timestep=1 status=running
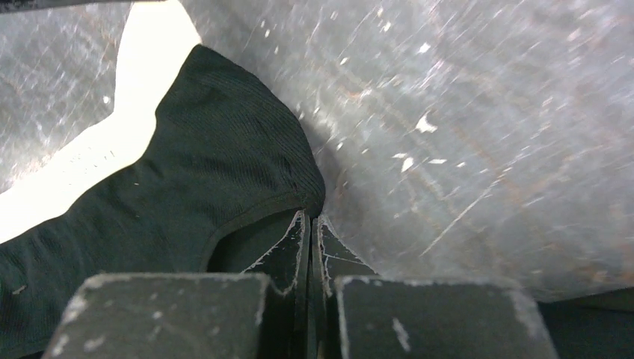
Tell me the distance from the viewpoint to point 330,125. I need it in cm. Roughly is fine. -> Depth: 20 centimetres.
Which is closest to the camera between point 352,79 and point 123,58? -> I'd say point 352,79.
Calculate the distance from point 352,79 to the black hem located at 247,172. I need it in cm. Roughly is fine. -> I'd say 9 centimetres.
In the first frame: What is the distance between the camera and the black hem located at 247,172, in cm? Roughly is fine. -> Depth: 19 centimetres.
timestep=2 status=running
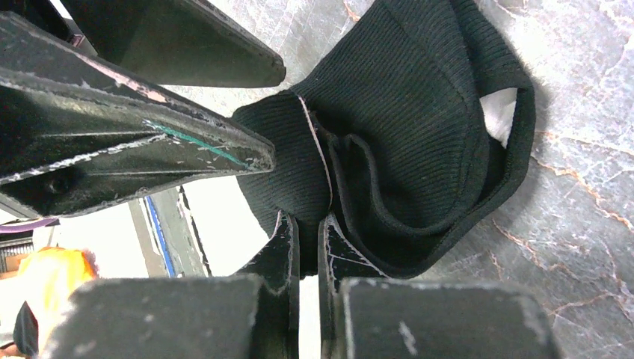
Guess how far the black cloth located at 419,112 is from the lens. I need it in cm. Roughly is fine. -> Estimated at 12 centimetres.
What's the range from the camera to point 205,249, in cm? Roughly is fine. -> Point 205,249 sits about 26 centimetres away.
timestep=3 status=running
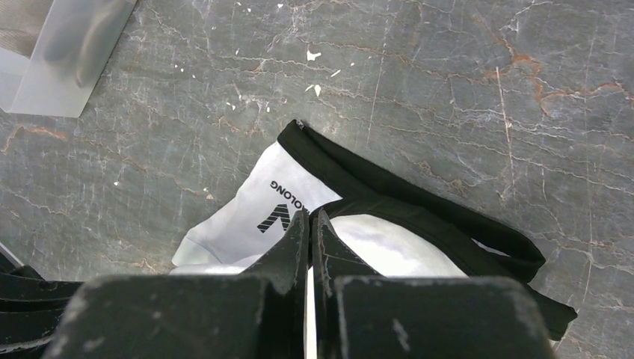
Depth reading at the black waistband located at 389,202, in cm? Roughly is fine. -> It's about 22 centimetres away.
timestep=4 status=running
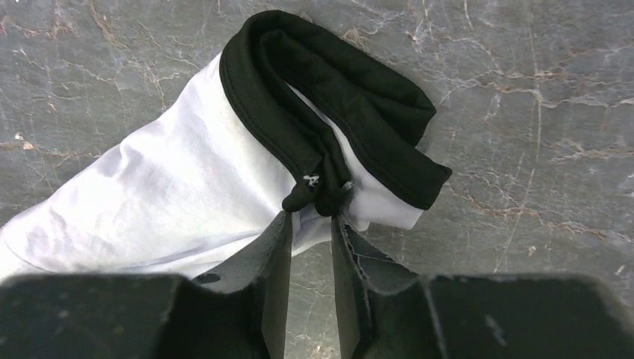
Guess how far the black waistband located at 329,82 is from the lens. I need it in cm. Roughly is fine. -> Around 14 centimetres.
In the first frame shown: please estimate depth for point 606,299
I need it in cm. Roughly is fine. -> It's about 15 centimetres away.
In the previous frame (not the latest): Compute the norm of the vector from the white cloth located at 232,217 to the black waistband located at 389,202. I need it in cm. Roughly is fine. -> I'd say 13 centimetres.
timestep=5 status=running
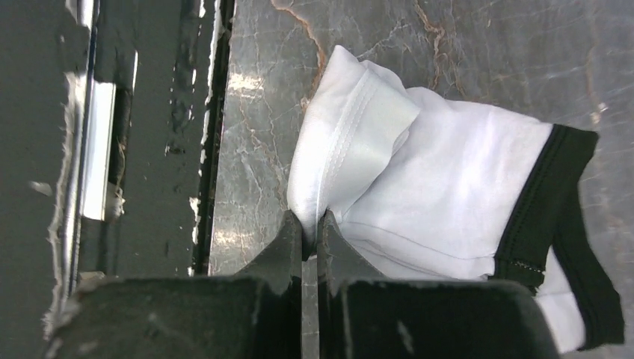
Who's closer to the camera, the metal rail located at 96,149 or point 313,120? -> Point 313,120, I think.
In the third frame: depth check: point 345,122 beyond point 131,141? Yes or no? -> no
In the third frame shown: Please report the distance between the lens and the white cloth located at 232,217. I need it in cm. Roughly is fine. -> Approximately 27 centimetres.
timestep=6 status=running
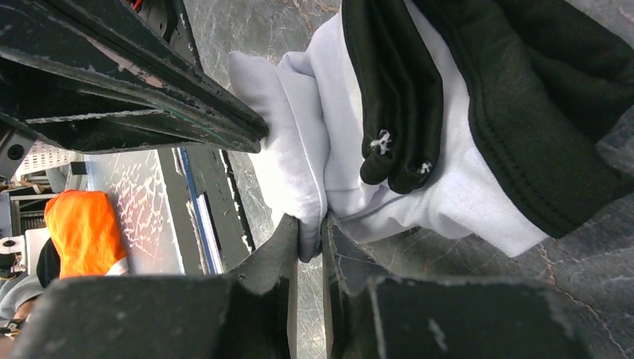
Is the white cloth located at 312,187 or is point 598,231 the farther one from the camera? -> Looks like the white cloth located at 312,187.
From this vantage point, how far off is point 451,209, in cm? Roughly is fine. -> About 9 centimetres.
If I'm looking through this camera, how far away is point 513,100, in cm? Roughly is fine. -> 8 centimetres from the camera.
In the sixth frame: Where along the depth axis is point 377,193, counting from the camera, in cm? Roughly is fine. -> It's about 12 centimetres away.
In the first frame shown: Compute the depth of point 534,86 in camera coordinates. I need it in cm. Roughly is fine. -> Depth: 18 centimetres.
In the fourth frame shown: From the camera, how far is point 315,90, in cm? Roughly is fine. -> The depth is 14 centimetres.
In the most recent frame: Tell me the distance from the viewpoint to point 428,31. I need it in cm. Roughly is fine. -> 10 centimetres from the camera.
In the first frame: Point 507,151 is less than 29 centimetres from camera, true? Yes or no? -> yes
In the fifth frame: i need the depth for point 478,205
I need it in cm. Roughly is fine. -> The depth is 16 centimetres.
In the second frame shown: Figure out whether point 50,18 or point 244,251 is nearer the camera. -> Point 50,18, it seems.
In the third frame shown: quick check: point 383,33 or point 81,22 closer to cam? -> Point 383,33 is closer to the camera.
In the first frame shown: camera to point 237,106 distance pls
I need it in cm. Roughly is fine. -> Around 19 centimetres.
